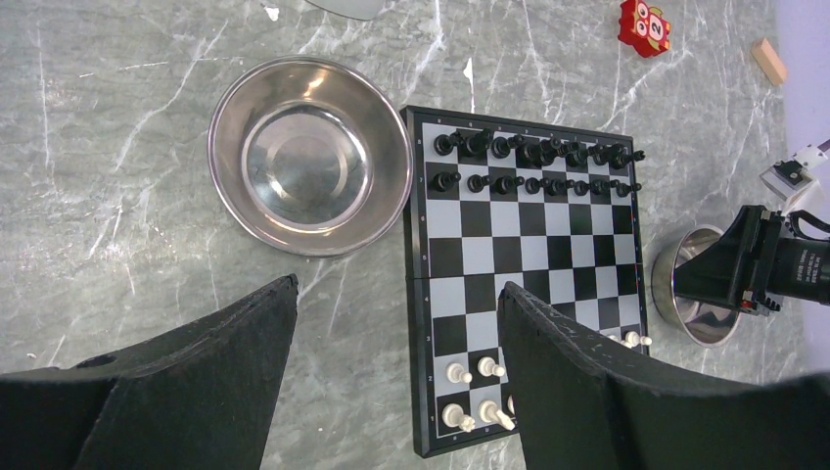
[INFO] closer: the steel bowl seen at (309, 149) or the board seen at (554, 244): the steel bowl
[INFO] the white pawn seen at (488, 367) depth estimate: 14.0 in
